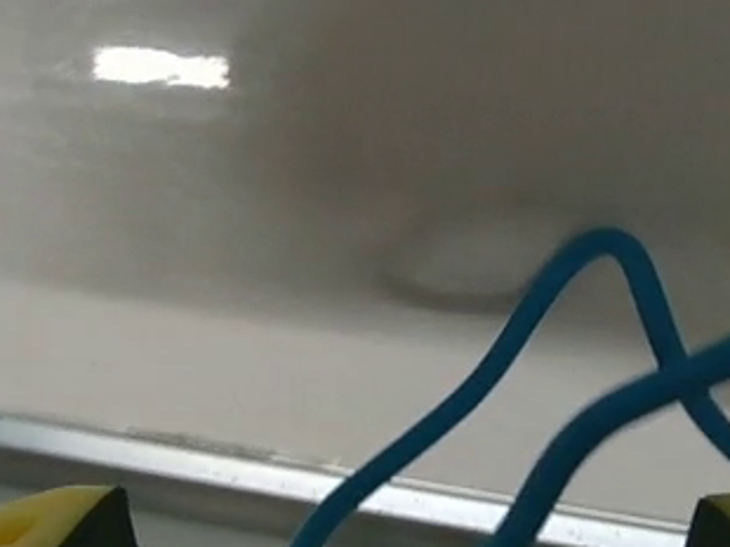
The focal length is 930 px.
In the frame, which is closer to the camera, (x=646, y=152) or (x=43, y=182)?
(x=646, y=152)

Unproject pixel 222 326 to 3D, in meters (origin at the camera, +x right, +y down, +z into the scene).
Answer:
(-0.018, 0.007, 0.119)

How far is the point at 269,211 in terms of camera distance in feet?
0.353

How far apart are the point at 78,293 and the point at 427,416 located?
0.156ft

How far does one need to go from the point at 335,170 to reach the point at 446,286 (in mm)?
19

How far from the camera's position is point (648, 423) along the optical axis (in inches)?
4.39

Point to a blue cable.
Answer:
(594,392)

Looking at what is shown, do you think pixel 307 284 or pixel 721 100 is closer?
pixel 721 100

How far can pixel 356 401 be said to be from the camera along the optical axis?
0.120 meters

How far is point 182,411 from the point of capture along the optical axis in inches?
5.07

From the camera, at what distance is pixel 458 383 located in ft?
0.377

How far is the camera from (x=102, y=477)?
0.458 feet

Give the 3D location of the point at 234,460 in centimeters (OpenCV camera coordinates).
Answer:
(-1.8, 2.6, 13.2)

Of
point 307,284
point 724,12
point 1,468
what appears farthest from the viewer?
point 1,468

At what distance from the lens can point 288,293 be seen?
11.4 centimetres

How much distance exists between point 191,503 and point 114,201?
0.163 feet

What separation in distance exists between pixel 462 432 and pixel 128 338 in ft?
0.149

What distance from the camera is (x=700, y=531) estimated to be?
0.092 m
